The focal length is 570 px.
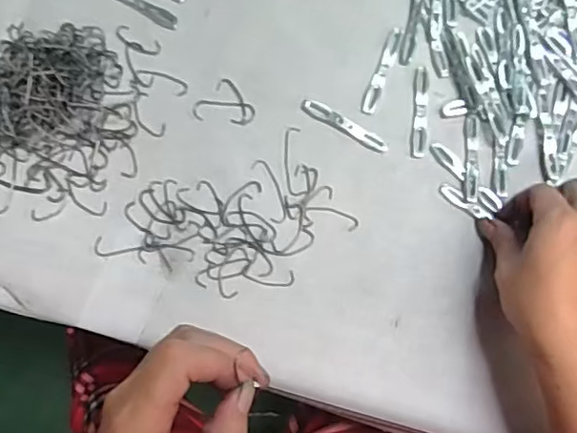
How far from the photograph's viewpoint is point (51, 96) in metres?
0.430

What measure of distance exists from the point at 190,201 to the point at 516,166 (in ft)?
0.786

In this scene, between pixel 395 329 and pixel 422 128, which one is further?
pixel 422 128

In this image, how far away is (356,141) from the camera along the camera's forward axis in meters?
0.432

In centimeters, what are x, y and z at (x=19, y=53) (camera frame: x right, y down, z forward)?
(-18.5, -10.7, 42.9)

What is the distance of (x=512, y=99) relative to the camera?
0.434m

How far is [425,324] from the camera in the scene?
39.1 centimetres

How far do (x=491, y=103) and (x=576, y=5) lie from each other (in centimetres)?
10.3

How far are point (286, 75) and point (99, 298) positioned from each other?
0.214 metres

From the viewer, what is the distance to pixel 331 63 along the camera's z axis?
1.480ft

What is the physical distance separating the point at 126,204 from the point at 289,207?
11.8cm

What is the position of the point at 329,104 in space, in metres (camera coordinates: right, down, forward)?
(0.032, -0.078, 0.440)

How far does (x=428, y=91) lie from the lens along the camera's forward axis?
0.443 m

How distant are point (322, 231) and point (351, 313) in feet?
0.207

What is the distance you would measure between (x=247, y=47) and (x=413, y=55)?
0.408 ft

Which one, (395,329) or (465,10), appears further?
(465,10)

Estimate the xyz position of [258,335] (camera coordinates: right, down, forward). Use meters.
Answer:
(-0.020, 0.085, 0.388)

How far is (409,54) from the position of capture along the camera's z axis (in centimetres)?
45.1

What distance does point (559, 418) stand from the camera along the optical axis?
1.041ft

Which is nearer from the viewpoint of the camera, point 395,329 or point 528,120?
point 395,329

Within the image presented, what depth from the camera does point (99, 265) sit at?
1.349 ft
